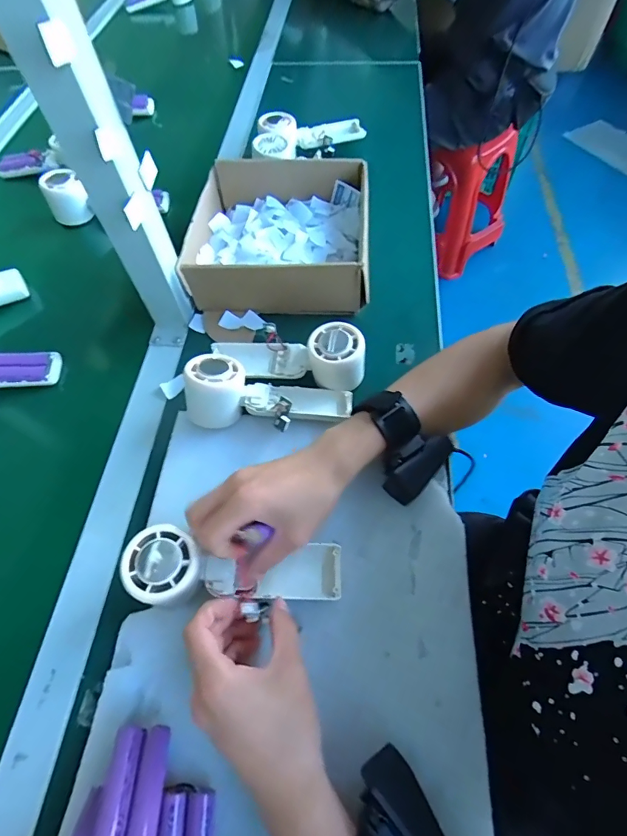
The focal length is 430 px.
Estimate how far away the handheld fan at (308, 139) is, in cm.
65.8
